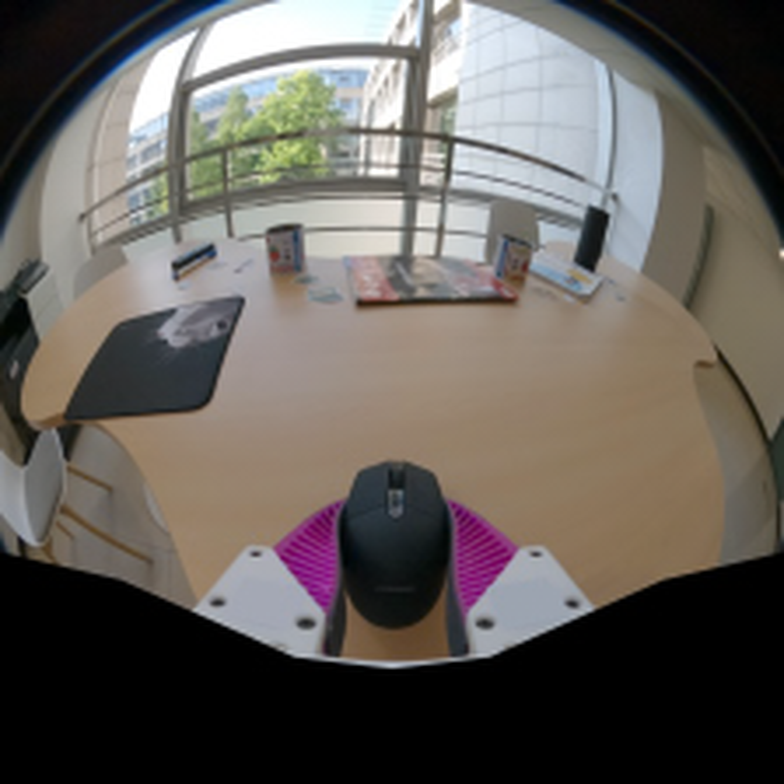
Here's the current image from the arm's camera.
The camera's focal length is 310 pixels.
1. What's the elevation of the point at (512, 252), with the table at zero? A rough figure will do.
Approximately 6 centimeters
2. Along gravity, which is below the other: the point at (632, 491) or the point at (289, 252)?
The point at (632, 491)
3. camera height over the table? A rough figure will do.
Approximately 22 centimeters
